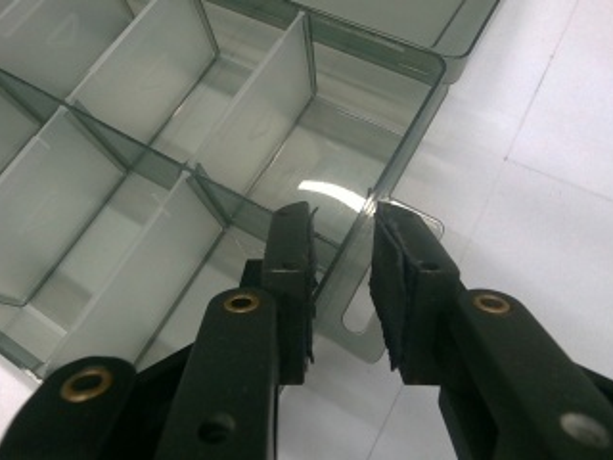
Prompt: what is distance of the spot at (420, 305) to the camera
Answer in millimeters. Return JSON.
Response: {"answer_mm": 76}

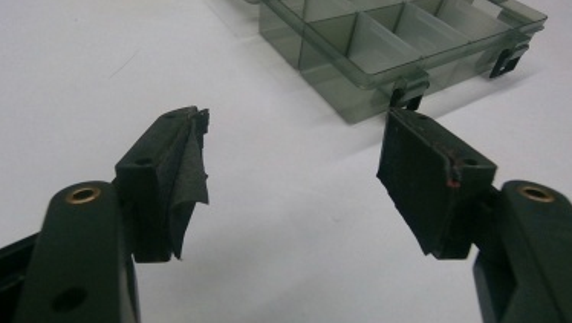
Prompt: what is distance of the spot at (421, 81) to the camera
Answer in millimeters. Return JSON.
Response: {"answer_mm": 209}

